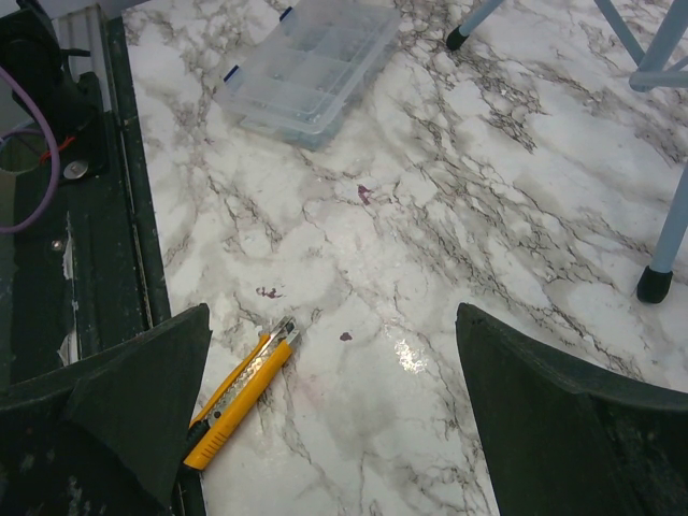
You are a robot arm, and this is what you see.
Question: If I'm looking through this camera, how far away is the point at x=144, y=206? Answer in a sentence.
Answer: The depth of the point at x=144, y=206 is 45.5 cm.

Question: If I'm looking through this camera, how far away is the point at x=18, y=89? Answer in a sentence.
Answer: The depth of the point at x=18, y=89 is 43.7 cm.

Question: If I'm looking through this camera, how far away is the point at x=476, y=299? Answer in a sentence.
Answer: The depth of the point at x=476, y=299 is 34.7 cm.

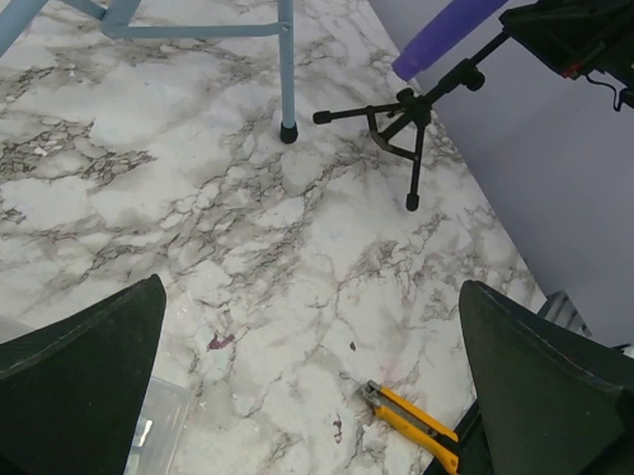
Question: If I'm looking through this camera, how far away is the point at x=483, y=376? Answer in a sentence.
Answer: The depth of the point at x=483, y=376 is 12.6 cm.

Question: If I'm looking through this camera, how far away is the point at x=499, y=50? Answer in a sentence.
Answer: The depth of the point at x=499, y=50 is 80.0 cm.

Question: If I'm looking through this camera, how far away is the point at x=191, y=121? Answer in a sentence.
Answer: The depth of the point at x=191, y=121 is 48.6 cm.

